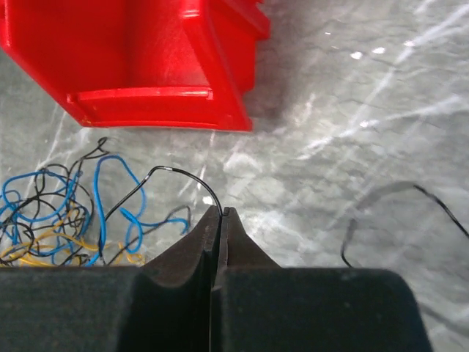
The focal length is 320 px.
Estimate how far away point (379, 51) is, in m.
0.159
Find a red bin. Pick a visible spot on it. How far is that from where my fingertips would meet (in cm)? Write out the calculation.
Where the fingertips would meet: at (222, 214), depth: about 14.9 cm
Red bin: at (141, 62), depth: about 22.1 cm
Forward = object depth - fingertip depth = 22.1 - 14.9 = 7.2 cm
Right of the fingertips: about -5.9 cm
Down from the fingertips: about -9.6 cm
Straight-line distance = sqrt(forward^2 + right^2 + down^2) = sqrt(7.2^2 + (-5.9)^2 + (-9.6)^2) = 13.4 cm
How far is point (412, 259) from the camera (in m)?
0.162
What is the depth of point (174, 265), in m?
0.078
